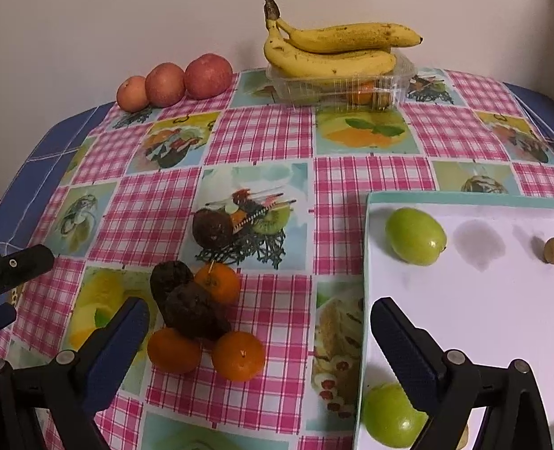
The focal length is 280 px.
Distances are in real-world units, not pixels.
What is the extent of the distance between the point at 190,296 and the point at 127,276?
0.12 meters

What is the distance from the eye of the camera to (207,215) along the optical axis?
22.7 cm

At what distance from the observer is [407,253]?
0.18 m

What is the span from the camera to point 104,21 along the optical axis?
0.34 metres

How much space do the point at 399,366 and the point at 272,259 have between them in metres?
0.15

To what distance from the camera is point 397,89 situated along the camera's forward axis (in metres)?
0.28

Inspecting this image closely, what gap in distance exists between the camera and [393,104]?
305 millimetres

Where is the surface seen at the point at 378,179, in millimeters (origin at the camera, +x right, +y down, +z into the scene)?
(98, -43, 248)

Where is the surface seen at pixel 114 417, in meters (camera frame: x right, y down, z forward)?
(-0.134, 0.165, 0.158)

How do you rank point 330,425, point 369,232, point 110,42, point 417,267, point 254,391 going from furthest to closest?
1. point 110,42
2. point 369,232
3. point 417,267
4. point 254,391
5. point 330,425

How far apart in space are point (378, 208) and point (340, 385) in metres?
0.14

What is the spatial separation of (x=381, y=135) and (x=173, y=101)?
331mm

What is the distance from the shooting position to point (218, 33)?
14.96 inches

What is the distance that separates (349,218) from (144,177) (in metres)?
0.25

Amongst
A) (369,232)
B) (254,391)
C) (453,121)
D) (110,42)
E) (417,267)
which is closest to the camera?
(254,391)

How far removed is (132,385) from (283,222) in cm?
19.7

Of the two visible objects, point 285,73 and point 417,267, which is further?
point 285,73

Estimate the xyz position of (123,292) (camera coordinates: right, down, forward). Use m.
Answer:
(-0.146, 0.065, 0.228)

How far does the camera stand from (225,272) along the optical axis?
0.649ft

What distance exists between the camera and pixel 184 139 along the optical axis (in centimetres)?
33.2

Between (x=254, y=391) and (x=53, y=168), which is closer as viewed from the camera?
(x=254, y=391)

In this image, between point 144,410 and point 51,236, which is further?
point 51,236

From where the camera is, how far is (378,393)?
0.428ft
